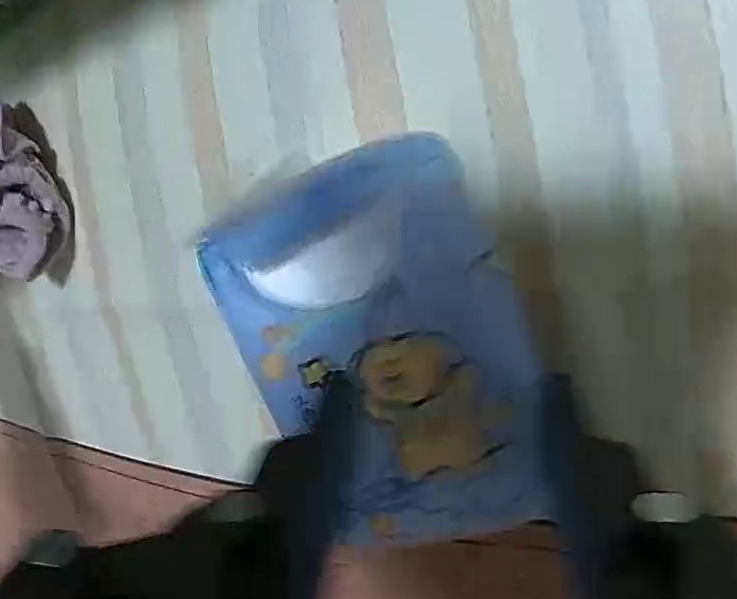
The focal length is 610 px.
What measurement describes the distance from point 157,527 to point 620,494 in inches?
9.37

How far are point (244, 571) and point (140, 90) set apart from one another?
166mm

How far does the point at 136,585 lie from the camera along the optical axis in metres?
0.074

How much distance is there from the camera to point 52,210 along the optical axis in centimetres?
22.5

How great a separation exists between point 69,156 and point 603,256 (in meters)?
0.199

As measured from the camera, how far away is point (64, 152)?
0.726ft

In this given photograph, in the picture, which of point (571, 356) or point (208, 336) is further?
point (208, 336)

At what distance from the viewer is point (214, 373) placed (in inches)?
8.16

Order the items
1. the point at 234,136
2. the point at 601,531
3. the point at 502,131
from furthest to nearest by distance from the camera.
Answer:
the point at 234,136
the point at 502,131
the point at 601,531

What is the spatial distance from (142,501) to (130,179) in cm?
14.7

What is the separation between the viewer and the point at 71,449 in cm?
28.4

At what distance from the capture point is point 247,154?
0.570 ft

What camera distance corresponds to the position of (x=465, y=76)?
0.135 m

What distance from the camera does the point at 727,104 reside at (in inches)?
4.25

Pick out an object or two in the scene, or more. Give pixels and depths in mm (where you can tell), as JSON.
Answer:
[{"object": "blue tissue pack", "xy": [390, 324]}, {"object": "cloth", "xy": [5, 193], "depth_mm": 220}]

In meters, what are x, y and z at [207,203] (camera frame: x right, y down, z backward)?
(-0.051, -0.029, -0.187)

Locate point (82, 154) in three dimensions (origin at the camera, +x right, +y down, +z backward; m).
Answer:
(-0.112, -0.052, -0.215)
